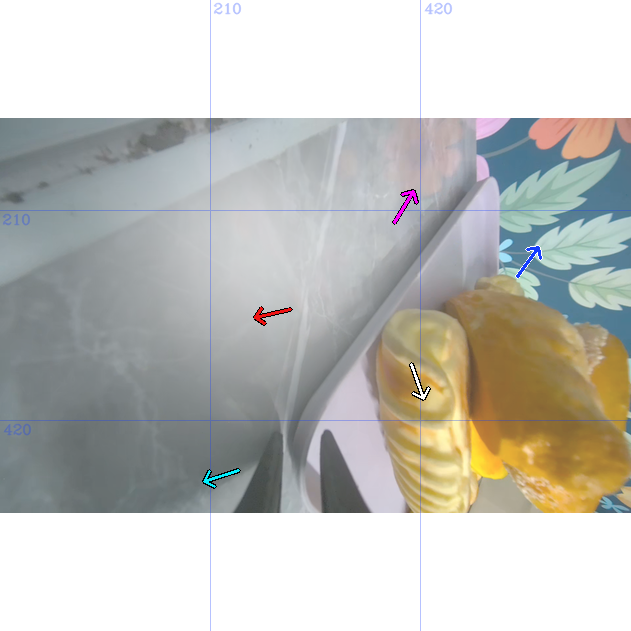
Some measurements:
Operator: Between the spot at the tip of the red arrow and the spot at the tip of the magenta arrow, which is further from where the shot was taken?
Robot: the spot at the tip of the magenta arrow
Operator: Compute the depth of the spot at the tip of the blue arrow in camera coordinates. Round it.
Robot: roughly 22 centimetres
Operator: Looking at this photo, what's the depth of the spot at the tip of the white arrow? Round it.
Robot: roughly 9 centimetres
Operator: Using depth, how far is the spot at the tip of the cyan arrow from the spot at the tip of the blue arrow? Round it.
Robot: roughly 33 centimetres
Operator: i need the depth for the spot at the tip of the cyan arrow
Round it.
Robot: roughly 8 centimetres
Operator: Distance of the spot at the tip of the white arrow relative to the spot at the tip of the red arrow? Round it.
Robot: roughly 7 centimetres
